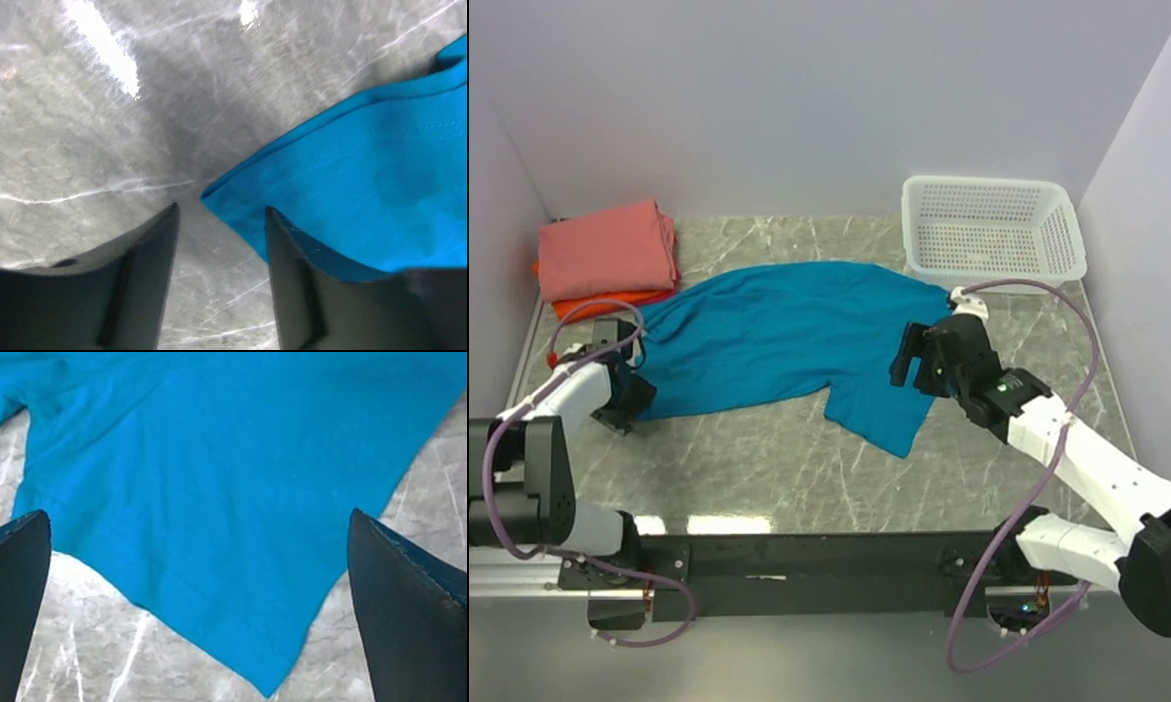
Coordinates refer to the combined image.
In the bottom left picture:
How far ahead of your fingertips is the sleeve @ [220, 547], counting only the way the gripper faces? About 6.1 centimetres
